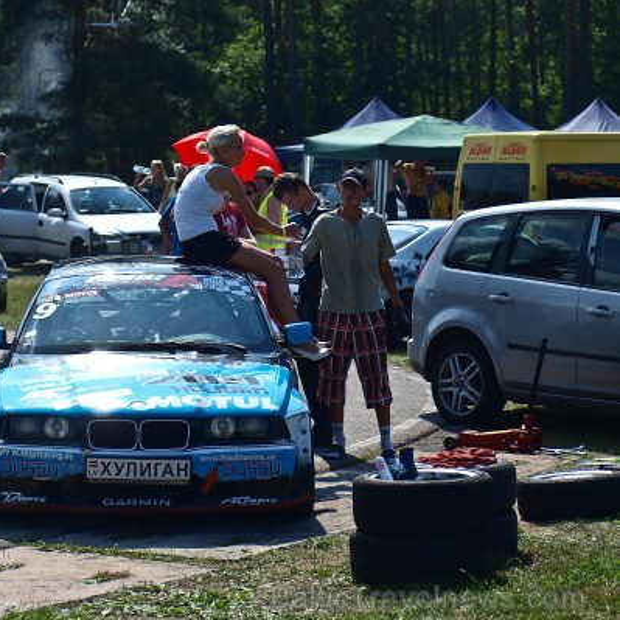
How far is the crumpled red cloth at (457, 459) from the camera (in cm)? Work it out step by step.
Edges: (417, 458), (497, 458)
True size: about 39.8 cm
Size in the image = 497 - 417 = 80 px
Focal length: about 1810 px
Depth = focal length * true size / size in the image = 1810 * 39.8 / 80 = 900.5 cm
